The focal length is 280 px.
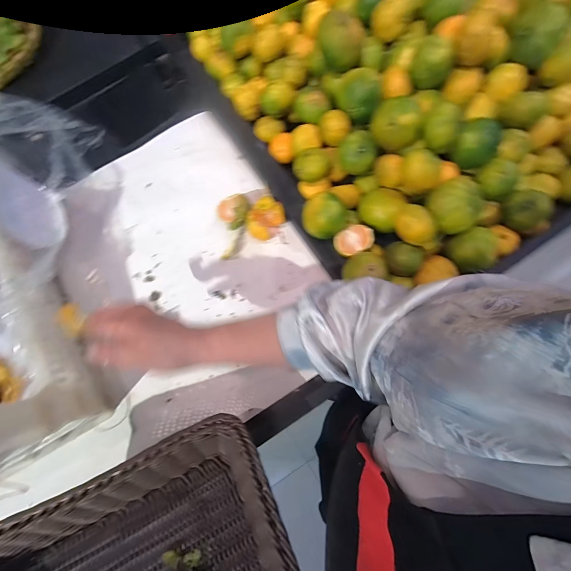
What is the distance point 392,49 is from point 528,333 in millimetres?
587

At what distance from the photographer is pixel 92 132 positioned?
2.129 ft

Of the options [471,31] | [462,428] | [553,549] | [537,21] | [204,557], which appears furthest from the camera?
[537,21]

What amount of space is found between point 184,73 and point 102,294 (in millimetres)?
534

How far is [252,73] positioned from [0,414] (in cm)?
71.8

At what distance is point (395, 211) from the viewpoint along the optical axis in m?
0.45

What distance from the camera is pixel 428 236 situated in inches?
15.97

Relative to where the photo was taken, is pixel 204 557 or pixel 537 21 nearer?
pixel 204 557

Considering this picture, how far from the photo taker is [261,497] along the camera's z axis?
12.45 inches

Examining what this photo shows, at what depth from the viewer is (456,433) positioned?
14.2 cm

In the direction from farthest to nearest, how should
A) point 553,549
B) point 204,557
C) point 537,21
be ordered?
point 537,21, point 204,557, point 553,549

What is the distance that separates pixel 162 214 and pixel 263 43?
394mm

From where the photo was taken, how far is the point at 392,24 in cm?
48.1

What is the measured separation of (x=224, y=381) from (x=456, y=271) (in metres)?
0.41

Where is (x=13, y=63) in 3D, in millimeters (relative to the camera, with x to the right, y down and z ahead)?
(-670, -546, 730)

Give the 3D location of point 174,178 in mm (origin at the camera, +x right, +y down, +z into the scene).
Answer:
(-233, -223, 610)

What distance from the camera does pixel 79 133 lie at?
63.2cm

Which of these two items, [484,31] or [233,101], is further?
[233,101]

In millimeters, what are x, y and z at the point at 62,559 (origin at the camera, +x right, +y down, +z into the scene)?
(-265, 327, 334)

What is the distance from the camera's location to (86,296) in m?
0.56

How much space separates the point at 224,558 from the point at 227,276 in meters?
0.40

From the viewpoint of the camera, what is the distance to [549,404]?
10.9 cm

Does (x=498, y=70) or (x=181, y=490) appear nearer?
(x=181, y=490)
